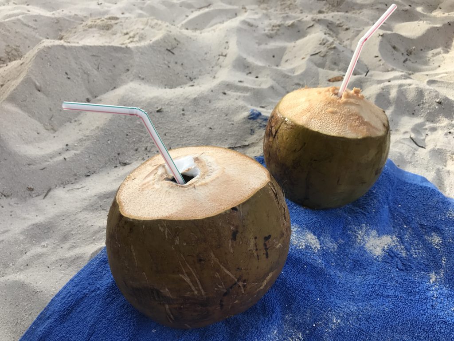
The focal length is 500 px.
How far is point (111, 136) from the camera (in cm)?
81.6
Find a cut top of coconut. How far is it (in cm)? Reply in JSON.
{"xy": [197, 191], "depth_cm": 44.7}
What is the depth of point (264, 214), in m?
0.453
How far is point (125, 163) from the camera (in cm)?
79.1
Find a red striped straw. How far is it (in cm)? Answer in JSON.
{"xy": [361, 47], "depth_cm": 57.8}
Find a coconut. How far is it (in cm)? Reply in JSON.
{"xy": [197, 238], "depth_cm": 42.7}
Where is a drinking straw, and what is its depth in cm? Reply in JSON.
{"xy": [144, 120], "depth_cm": 44.1}
